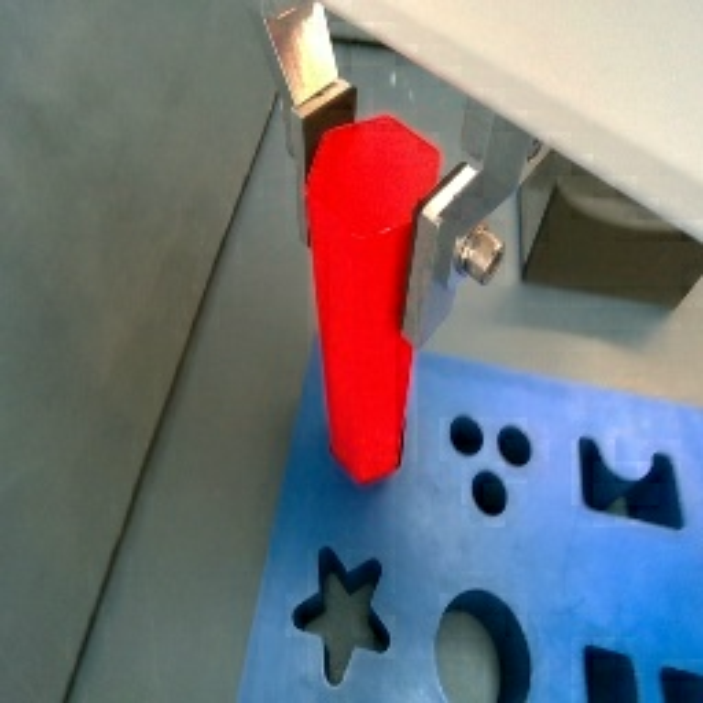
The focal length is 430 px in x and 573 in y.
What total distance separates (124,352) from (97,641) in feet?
0.432

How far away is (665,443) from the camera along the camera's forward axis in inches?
9.29

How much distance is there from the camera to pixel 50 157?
26.3 centimetres

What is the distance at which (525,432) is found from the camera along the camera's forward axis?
241mm

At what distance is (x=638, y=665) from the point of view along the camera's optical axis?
0.193m

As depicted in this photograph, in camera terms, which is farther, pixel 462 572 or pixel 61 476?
pixel 61 476

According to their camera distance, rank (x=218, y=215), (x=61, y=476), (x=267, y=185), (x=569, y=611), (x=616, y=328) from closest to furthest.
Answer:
(x=569, y=611) < (x=61, y=476) < (x=616, y=328) < (x=218, y=215) < (x=267, y=185)

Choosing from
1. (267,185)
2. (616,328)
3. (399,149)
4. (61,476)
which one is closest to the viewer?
(399,149)

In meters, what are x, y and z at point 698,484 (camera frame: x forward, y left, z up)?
(0.226, -0.189, -0.052)

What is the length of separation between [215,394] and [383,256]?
0.220 metres

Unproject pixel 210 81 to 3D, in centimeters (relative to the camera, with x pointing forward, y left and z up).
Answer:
(37.8, 11.8, 18.2)

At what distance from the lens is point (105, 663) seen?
0.243 m

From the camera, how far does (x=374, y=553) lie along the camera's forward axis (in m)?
0.217

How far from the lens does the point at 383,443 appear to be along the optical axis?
20.1 centimetres

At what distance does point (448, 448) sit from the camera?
23.8cm

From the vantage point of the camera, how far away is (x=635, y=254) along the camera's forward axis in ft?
1.000

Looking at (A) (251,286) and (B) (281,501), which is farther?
(A) (251,286)

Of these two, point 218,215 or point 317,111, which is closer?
point 317,111

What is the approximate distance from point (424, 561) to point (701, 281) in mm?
304

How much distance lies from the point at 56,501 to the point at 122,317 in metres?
0.094

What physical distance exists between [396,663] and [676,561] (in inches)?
5.69

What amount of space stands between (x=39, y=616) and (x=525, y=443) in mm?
275

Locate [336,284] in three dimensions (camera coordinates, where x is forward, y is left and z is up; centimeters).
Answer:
(13.8, 0.2, 1.7)
